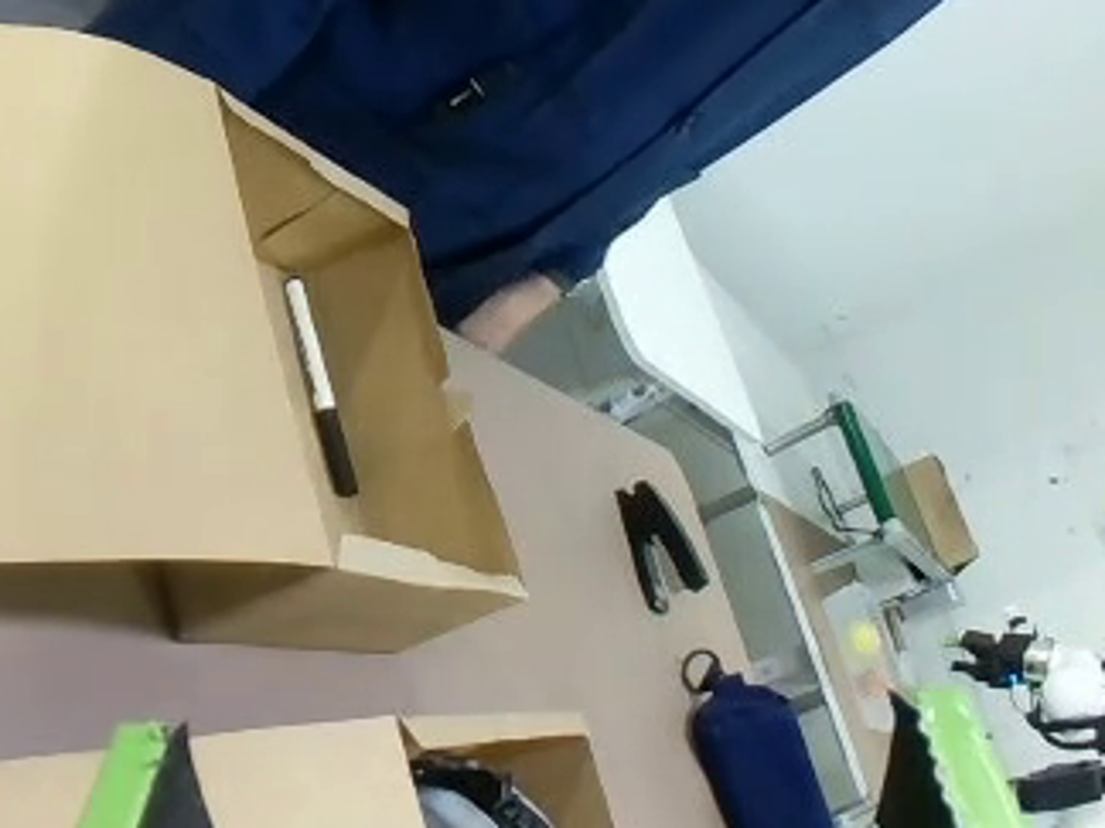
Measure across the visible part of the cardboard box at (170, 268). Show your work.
Actual size ≈ 24.1 cm
Edges: (170, 66), (170, 615)
Size in pixels = 615 - 66 = 549 px
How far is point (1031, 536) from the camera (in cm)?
335.5
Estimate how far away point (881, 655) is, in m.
2.339
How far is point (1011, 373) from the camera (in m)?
3.520
